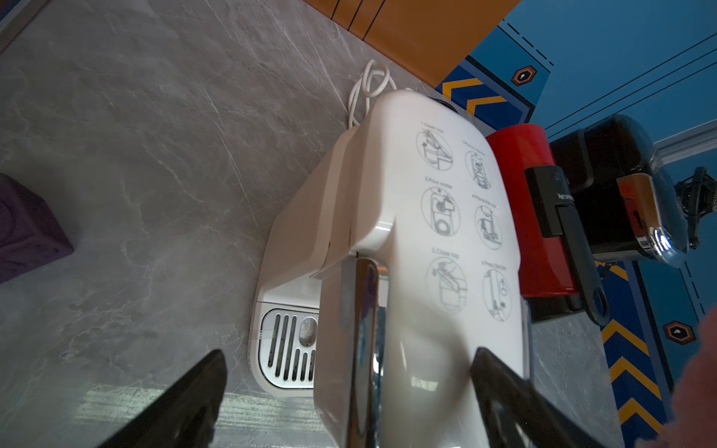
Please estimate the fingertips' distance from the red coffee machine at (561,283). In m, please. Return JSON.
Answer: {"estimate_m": 0.252}
